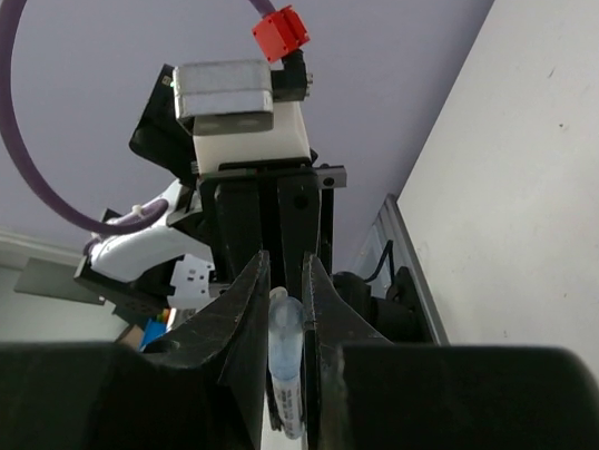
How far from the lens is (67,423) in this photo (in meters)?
0.032

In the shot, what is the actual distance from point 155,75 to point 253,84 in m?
0.589

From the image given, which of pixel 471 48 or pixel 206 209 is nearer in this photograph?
pixel 206 209

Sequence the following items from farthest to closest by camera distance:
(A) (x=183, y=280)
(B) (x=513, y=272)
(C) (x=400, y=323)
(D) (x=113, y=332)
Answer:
(D) (x=113, y=332)
(C) (x=400, y=323)
(A) (x=183, y=280)
(B) (x=513, y=272)

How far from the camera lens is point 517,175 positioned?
481 millimetres

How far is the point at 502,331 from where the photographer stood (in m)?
0.449

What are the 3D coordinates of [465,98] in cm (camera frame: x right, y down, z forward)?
(24.6, -18.7, 63.8)

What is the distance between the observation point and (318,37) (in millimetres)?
684

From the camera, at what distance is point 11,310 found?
2931 mm

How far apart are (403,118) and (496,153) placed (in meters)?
0.257

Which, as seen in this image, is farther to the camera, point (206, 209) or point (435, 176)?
point (435, 176)

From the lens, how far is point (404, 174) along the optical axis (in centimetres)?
82.4

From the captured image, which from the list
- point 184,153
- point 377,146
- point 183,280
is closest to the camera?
point 184,153

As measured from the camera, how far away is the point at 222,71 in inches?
7.20

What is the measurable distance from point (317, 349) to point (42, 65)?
0.793 metres

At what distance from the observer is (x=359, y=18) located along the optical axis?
66.8 cm

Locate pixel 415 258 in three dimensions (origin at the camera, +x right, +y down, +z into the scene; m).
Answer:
(0.181, 0.052, 0.680)

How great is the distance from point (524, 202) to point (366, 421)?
488mm

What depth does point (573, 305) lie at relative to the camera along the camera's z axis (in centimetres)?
36.8

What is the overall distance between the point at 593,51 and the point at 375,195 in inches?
18.63

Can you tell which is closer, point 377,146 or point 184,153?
point 184,153

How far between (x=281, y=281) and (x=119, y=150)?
2.106ft

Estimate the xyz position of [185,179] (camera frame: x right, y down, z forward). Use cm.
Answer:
(-8.4, -3.3, 32.1)
